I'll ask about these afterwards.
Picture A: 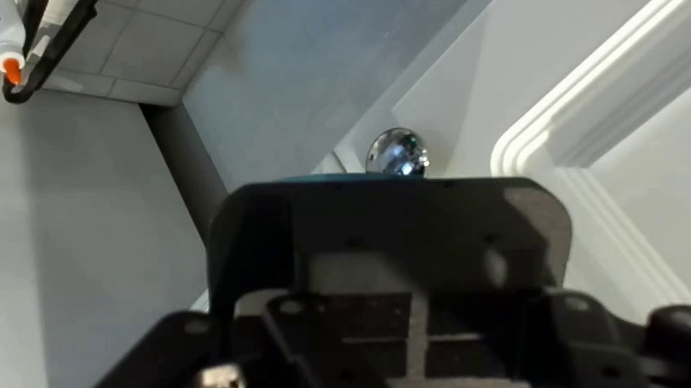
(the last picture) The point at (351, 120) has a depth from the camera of 719 mm.
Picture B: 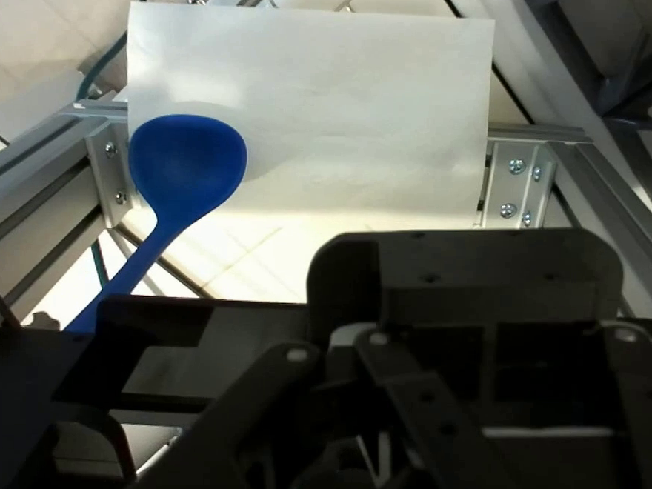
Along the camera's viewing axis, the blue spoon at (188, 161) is 420 mm out.
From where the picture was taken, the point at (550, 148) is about 400 mm away.
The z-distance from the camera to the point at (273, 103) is 425 mm.
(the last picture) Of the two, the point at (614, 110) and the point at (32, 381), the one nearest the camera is the point at (32, 381).
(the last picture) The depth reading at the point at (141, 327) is 250 mm.
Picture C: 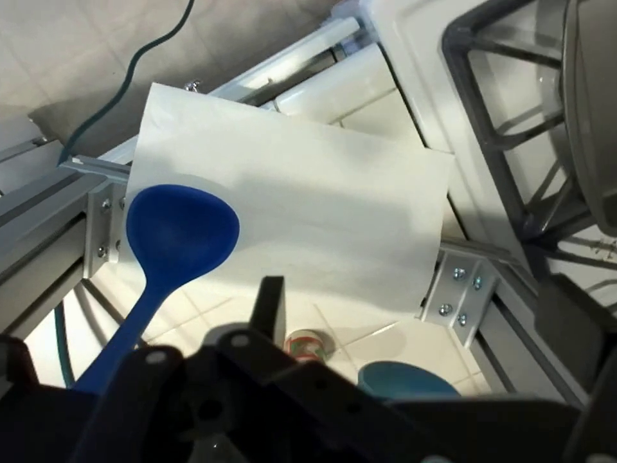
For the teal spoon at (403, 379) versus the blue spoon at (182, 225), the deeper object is the blue spoon.
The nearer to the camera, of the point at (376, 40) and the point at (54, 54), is the point at (376, 40).
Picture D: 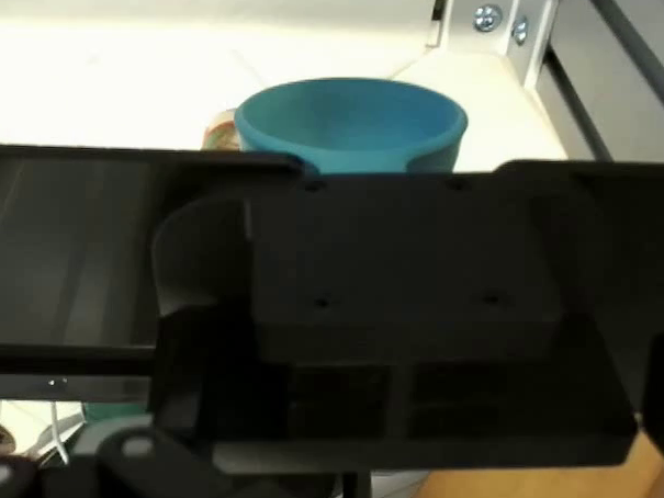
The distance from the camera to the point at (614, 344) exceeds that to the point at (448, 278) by 57 mm.
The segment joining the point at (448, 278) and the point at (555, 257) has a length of 42 mm.
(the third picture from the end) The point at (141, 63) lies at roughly 430 mm from the camera.
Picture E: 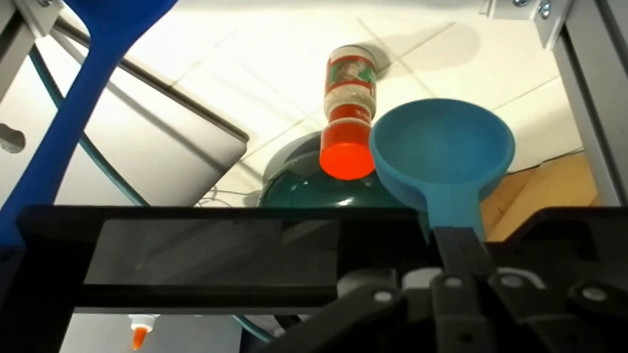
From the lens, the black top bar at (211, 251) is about 193 mm away.
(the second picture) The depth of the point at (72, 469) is 224 mm.
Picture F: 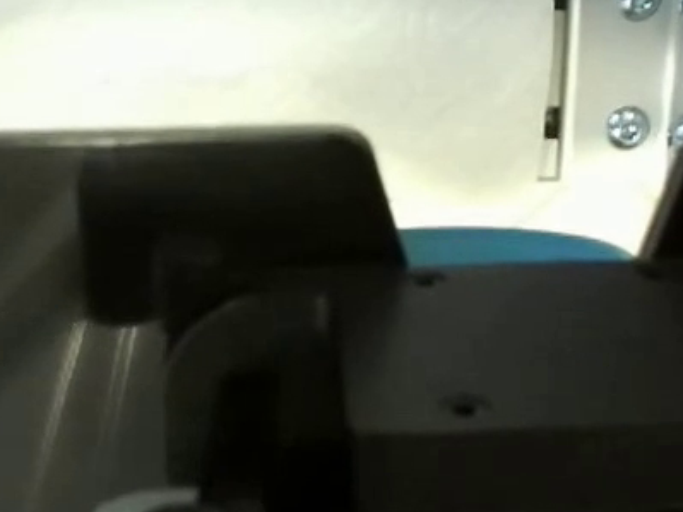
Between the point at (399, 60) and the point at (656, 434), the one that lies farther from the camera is the point at (399, 60).
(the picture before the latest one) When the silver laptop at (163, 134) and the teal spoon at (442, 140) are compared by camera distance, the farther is the silver laptop.
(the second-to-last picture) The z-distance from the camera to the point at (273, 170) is 584 mm.
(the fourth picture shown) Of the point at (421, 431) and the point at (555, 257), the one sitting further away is the point at (555, 257).
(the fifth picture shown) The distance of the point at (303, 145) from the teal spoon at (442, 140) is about 331 mm.
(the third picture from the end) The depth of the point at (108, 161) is 168 mm.
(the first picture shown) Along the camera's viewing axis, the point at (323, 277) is 132 mm out.
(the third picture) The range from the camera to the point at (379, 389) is 300 mm.
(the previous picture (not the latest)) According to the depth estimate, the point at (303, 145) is 546 mm from the camera.
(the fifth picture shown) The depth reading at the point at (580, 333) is 92 mm.
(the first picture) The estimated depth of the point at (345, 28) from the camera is 705 mm.
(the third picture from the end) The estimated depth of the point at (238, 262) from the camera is 173 mm.
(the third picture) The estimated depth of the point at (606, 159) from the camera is 422 mm.
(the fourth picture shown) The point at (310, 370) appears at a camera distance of 159 mm.
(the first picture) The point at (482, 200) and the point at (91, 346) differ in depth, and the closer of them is the point at (482, 200).
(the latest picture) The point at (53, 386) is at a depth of 170 mm.
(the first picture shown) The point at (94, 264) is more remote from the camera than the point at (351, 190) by 492 mm.
